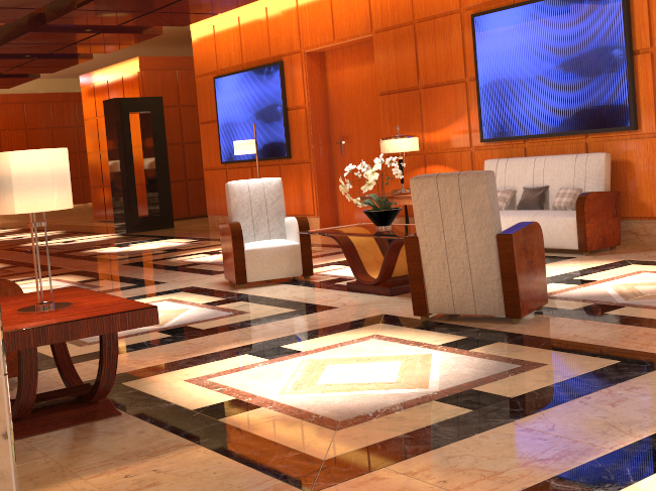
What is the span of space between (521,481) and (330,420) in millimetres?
1055

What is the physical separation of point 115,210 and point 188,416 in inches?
512

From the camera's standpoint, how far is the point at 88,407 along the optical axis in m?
4.27

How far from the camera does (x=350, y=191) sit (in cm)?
1283

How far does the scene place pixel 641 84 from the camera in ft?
27.8

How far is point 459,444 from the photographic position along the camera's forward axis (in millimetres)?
3456

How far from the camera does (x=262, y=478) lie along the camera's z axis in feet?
10.7

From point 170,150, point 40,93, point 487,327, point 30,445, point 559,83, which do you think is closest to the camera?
point 30,445

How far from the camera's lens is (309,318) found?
6349mm

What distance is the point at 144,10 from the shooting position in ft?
38.9

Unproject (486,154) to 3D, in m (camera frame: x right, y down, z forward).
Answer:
(1.81, -1.04, 10.16)

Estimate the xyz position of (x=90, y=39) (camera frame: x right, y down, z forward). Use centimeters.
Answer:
(-379, -328, 1403)

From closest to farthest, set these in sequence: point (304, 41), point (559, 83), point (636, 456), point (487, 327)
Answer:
point (636, 456) → point (487, 327) → point (559, 83) → point (304, 41)

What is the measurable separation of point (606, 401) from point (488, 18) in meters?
6.77

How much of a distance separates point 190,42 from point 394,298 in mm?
16344

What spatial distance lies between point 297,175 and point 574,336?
332 inches

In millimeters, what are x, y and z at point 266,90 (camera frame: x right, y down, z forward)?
(-928, -2362, 13466)

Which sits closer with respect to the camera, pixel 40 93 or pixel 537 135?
pixel 537 135

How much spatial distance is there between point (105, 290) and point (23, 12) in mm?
4613

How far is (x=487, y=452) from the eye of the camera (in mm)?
3344

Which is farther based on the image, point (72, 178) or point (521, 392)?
point (72, 178)

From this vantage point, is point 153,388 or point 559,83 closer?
point 153,388

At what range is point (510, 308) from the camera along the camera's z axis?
5528mm
